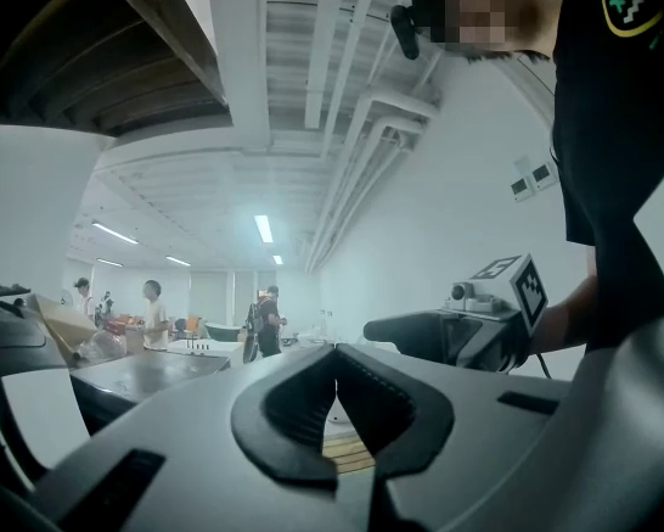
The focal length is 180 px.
The range from the camera to the point at (342, 90) is 0.8 meters.
From the lens, the point at (180, 118) is about 1.0 meters away.
The z-distance from the camera to the point at (352, 210) is 2.3 meters.
